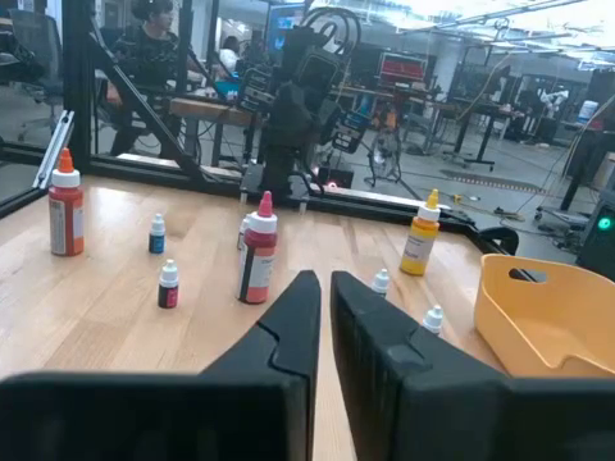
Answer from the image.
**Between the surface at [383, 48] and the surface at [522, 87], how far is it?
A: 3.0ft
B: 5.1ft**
B

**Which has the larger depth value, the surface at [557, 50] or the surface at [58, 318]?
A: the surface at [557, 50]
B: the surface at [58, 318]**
A

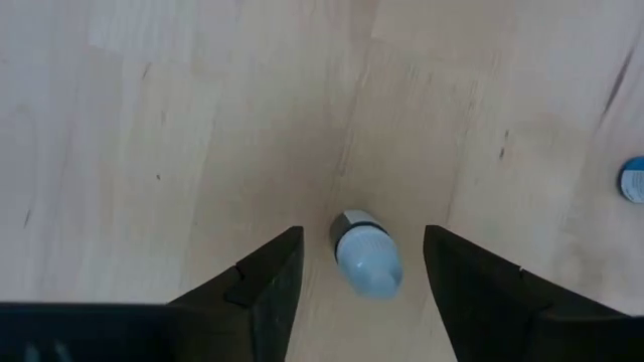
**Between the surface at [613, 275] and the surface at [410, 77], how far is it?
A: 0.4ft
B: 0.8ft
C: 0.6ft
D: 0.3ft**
A

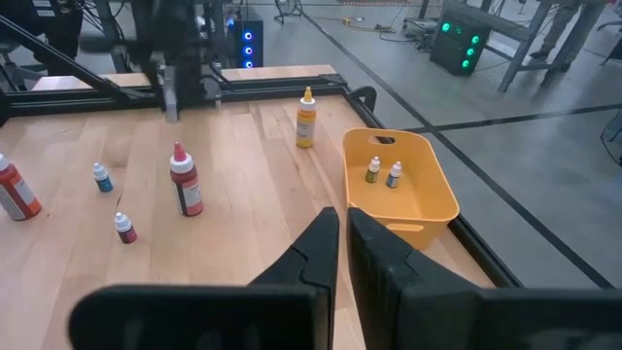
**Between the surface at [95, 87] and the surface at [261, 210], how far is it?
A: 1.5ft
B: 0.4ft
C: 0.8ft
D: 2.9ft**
A

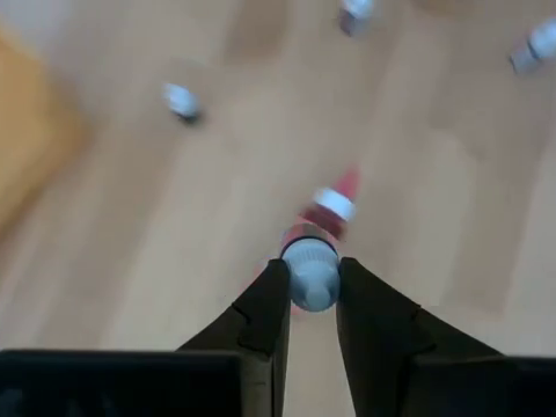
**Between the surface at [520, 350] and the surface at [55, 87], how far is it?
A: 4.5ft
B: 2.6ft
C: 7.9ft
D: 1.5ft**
D

